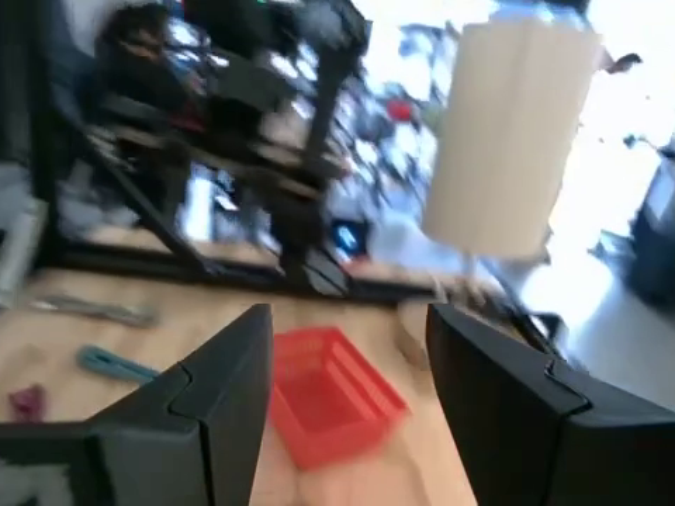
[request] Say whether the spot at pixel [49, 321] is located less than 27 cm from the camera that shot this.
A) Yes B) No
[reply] B) No
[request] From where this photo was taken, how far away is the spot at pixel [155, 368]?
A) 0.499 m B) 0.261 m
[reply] A) 0.499 m
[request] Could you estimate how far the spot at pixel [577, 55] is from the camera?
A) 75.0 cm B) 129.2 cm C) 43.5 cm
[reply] C) 43.5 cm
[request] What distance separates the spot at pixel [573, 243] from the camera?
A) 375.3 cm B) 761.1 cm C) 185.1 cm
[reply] A) 375.3 cm
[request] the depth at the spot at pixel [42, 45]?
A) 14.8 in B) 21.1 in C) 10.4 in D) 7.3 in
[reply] B) 21.1 in
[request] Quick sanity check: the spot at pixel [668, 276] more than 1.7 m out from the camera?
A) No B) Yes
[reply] B) Yes
